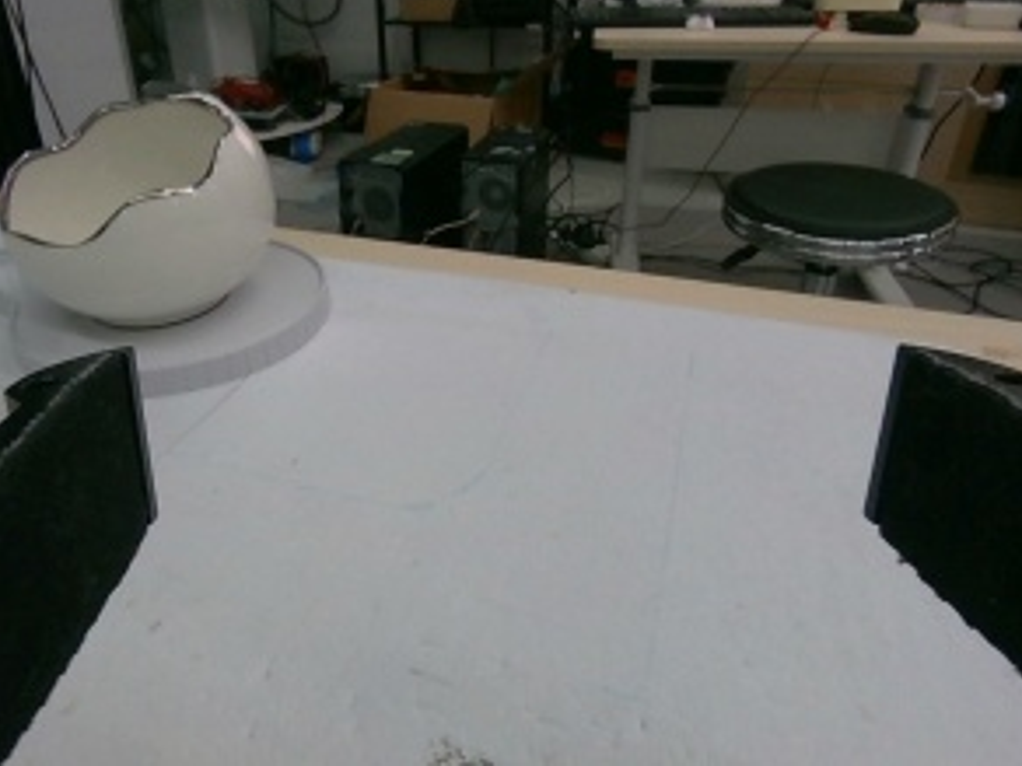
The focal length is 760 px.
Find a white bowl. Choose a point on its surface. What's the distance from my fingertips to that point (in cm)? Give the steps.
Where the fingertips would meet: pixel (486, 390), depth ≈ 11.2 cm
White bowl: pixel (141, 204), depth ≈ 33.2 cm
Forward = object depth − fingertip depth = 33.2 − 11.2 = 22.0 cm
Right of the fingertips ≈ -13.3 cm
Down from the fingertips ≈ -6.8 cm
Distance = √(forward² + right² + down²) = √(22.0² + (-13.3)² + (-6.8)²) = 26.6 cm
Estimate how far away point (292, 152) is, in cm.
313.4
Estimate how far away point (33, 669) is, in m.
0.067
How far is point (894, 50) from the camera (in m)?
1.220
